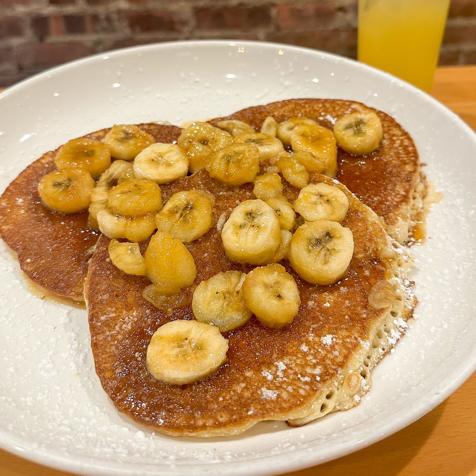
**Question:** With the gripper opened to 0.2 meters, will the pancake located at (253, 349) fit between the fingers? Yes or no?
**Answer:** yes

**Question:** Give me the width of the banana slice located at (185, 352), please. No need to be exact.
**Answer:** 3 centimeters

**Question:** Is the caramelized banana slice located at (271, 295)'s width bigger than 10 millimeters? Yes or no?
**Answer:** yes

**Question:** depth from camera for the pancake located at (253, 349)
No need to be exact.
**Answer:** 27 centimeters

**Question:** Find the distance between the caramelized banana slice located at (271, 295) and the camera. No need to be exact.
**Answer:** 27 centimeters

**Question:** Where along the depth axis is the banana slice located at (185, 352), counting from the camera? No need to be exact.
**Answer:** 26 centimeters

